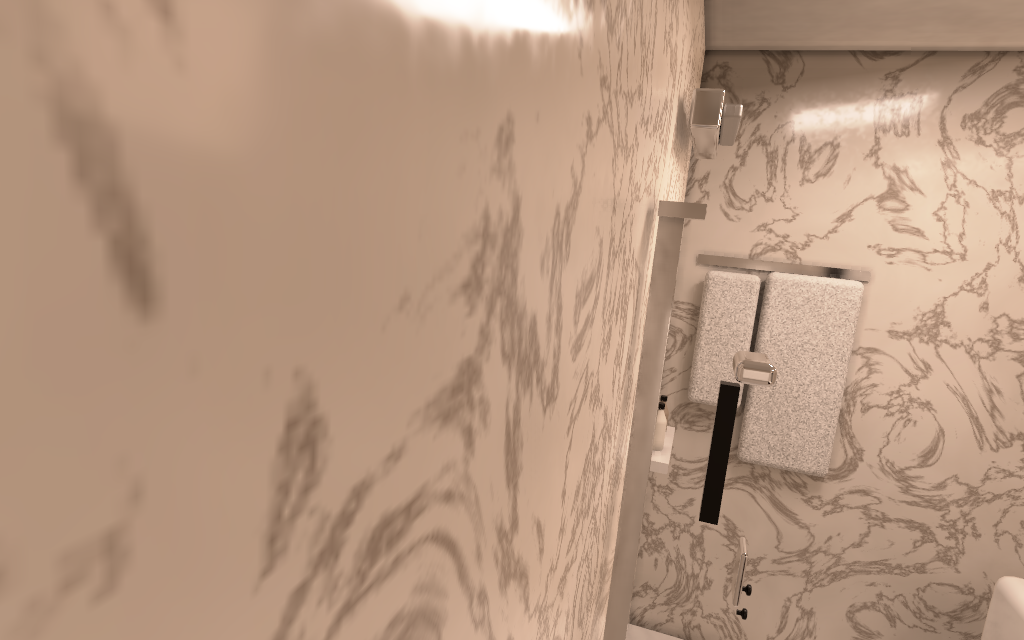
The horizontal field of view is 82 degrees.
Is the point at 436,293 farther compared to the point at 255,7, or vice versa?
the point at 436,293

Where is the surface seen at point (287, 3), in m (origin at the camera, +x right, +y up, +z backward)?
(-0.064, 0.090, -0.167)

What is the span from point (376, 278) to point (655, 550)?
9.441ft

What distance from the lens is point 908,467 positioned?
2.394m

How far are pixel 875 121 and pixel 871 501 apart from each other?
5.057ft

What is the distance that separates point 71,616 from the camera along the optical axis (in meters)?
0.131

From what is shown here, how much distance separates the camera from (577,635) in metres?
1.049

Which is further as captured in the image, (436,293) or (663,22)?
(663,22)

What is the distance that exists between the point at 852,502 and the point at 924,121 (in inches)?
60.95

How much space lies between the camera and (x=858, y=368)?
240.0 centimetres

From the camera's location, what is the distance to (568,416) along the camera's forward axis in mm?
668

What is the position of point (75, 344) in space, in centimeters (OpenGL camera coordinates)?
(-9.2, -0.5, -12.3)

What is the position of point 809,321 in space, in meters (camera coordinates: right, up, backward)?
(1.202, -0.006, -2.370)

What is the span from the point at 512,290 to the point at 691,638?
2962mm

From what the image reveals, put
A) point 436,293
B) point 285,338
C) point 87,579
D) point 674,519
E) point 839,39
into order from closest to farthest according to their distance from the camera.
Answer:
point 87,579 < point 285,338 < point 436,293 < point 839,39 < point 674,519

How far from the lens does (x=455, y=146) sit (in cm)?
28.5

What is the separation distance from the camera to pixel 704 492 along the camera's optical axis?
1.302 m

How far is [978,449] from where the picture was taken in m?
2.307

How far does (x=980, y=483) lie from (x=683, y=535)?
1.187m

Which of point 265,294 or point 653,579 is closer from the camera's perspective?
point 265,294

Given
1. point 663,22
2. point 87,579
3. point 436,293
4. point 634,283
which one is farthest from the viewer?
point 634,283

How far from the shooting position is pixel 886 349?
2.359 m

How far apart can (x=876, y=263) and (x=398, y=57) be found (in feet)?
8.463
